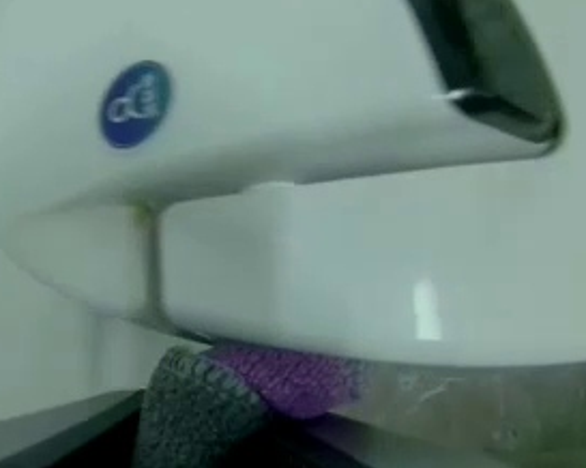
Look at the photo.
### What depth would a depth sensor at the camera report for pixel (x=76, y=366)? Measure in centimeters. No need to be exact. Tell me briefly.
About 19 cm.

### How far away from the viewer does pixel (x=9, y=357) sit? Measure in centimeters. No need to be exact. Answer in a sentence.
The depth is 14 cm.

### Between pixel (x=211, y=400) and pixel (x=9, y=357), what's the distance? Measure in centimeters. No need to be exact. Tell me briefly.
Best guess: 17 cm.

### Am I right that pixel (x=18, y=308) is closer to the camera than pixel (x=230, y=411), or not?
No

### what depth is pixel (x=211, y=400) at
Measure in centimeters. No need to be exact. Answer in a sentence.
It's 7 cm away.

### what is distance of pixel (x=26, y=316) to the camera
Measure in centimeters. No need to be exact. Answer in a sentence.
It's about 16 cm away.

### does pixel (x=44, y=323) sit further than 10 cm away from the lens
Yes

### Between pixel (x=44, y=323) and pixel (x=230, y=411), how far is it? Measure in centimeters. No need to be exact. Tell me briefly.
Somewhere around 18 cm.

